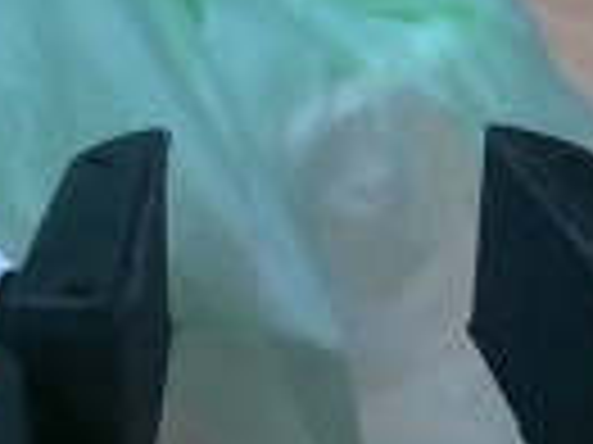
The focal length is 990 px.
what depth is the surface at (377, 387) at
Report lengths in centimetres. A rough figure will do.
Somewhere near 16 cm.
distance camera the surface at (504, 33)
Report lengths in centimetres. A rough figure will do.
It's roughly 16 cm from the lens.
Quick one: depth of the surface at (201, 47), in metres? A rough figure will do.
Its depth is about 0.15 m.
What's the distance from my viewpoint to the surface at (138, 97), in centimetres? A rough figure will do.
Roughly 13 cm from the viewpoint.
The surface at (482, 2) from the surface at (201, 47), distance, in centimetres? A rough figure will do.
They're about 5 cm apart.
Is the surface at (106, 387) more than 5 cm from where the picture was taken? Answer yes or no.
yes
